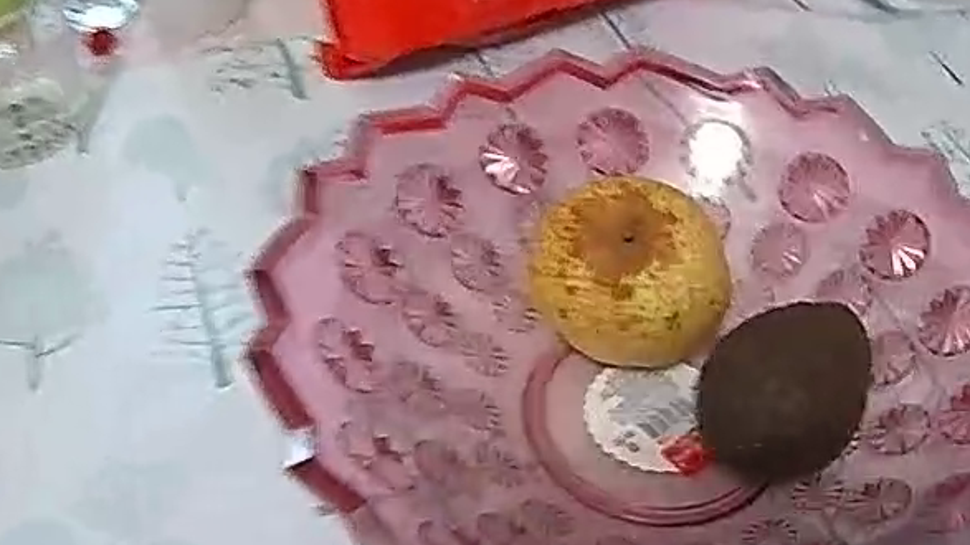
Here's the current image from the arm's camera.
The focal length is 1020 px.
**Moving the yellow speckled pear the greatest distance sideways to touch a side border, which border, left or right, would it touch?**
left

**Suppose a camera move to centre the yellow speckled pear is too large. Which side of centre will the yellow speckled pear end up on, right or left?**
left

